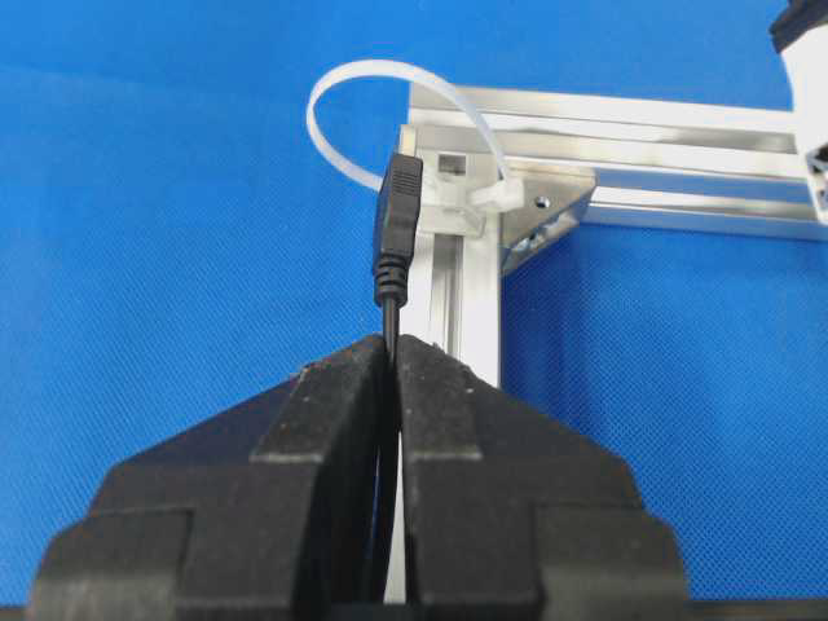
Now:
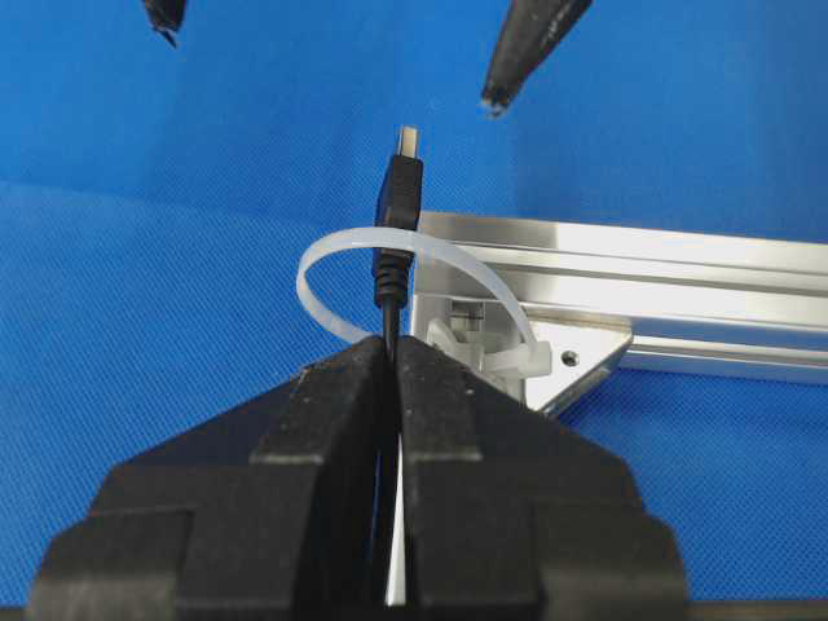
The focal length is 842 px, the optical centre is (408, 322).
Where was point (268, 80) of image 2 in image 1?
out of view
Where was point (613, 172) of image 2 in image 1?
[587, 67]
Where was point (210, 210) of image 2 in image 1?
[230, 92]
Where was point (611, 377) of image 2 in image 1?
[576, 229]
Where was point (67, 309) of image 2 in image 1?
[106, 171]
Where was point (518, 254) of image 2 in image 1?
[498, 117]
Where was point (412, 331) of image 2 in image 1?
hidden
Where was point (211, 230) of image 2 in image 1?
[231, 109]
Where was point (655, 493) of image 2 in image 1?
[614, 323]
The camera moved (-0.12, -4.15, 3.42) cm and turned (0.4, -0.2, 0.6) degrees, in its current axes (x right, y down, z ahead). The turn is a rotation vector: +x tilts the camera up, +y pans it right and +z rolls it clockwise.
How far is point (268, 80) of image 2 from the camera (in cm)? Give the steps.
Same point in image 1: out of view, so can't triangulate
Estimated depth ≈ 27.8 cm
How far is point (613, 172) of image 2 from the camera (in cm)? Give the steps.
Same point in image 1: (587, 67)
Lens distortion: small
With the camera's turn undone = (587, 67) rotated by (-0.4, 0.2, -0.6) degrees = (587, 71)
Parallax in y = 71 − 172 = -101 px
Pixels from centre = 71 − 322 = -251 px
Depth = (focal length × move down − pixels from centre × move ahead) ÷ parallax = (842 × (-4.15) − (-251) × 3.42) ÷ (-101) = (-3494.3 − (-858.42)) ÷ (-101) = -2635.88 ÷ (-101) = 26.1 cm
